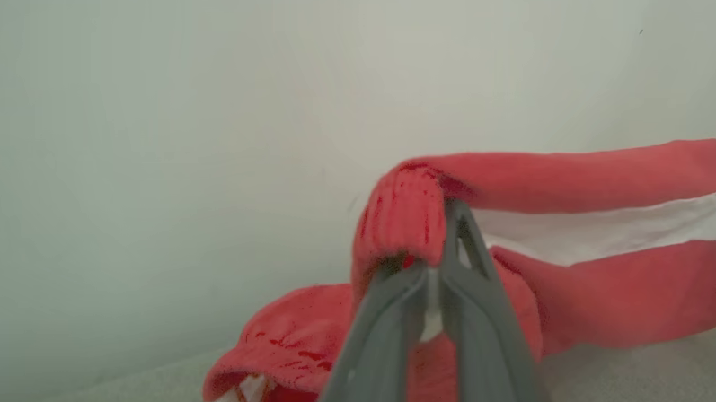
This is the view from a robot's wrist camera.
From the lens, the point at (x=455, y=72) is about 42.6 cm away.
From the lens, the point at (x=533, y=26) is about 44.5 cm away.
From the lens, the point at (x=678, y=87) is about 62.4 cm away.
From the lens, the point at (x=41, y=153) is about 30.7 cm away.
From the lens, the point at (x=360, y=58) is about 37.6 cm away.
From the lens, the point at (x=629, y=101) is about 58.3 cm away.
